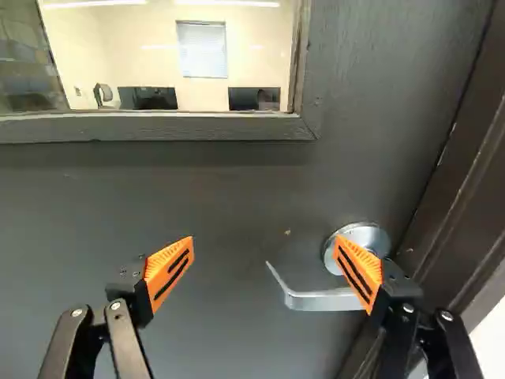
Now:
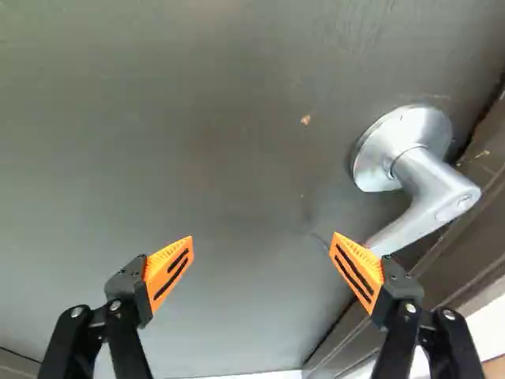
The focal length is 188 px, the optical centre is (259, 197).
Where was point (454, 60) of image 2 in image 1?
[382, 198]
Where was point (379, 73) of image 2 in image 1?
[335, 208]
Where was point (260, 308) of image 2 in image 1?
[263, 366]
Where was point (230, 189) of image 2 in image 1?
[241, 272]
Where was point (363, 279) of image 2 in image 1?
on the gripper
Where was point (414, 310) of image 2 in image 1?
on the gripper
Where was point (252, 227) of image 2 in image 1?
[257, 297]
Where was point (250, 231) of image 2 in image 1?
[255, 300]
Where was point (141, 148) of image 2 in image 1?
hidden
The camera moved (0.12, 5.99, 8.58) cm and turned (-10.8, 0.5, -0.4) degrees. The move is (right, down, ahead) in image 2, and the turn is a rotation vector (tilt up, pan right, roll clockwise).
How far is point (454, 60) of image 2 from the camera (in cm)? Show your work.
Same point in image 1: (382, 198)
Lens distortion: too large to triangulate
Depth ≈ 12.8 cm
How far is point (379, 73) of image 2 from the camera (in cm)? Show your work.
Same point in image 1: (335, 208)
Lens distortion: small
With the camera's turn undone = (335, 208) rotated by (10.8, -0.5, 0.4) degrees = (334, 173)
Parallax in y = 173 − 73 = 100 px
Pixels from centre = 173 − 197 = -24 px
Depth = (focal length × move down − pixels from centre × move ahead) / parallax = (188 × 5.99 − (-24) × 8.58) / 100 = (1126.12 − (-205.92)) / 100 = 1332.04 / 100 = 13.3 cm
